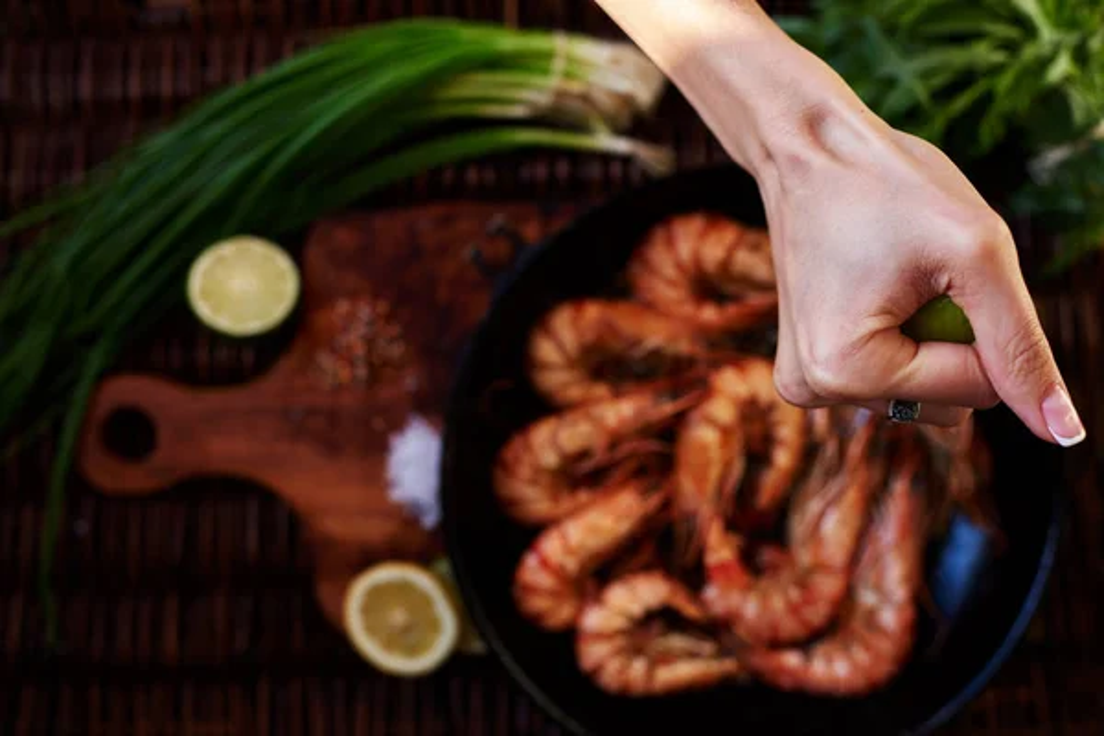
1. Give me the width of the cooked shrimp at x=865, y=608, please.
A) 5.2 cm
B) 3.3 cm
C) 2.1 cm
B
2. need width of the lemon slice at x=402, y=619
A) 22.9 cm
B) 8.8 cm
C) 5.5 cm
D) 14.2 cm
C
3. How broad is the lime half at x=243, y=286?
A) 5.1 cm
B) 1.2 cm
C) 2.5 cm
A
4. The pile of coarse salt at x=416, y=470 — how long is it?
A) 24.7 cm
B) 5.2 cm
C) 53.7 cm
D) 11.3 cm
B
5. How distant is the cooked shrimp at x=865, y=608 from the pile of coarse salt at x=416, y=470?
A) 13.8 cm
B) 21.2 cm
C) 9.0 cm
B
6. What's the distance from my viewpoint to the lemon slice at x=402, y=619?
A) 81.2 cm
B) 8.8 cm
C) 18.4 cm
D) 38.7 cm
A
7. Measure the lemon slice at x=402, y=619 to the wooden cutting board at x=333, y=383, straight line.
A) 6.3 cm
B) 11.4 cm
B
